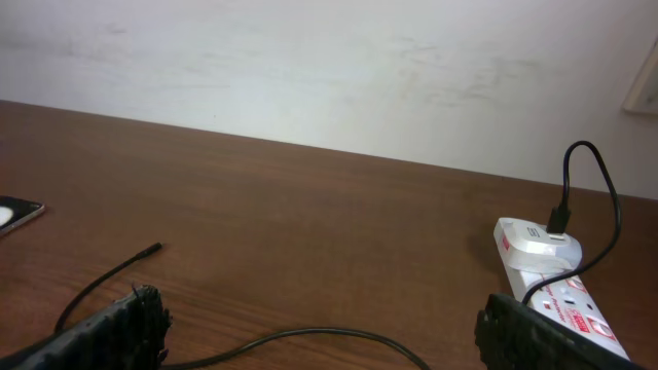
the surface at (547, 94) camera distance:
21 in
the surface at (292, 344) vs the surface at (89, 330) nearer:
the surface at (89, 330)
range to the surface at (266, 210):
18 in
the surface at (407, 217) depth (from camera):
18 in
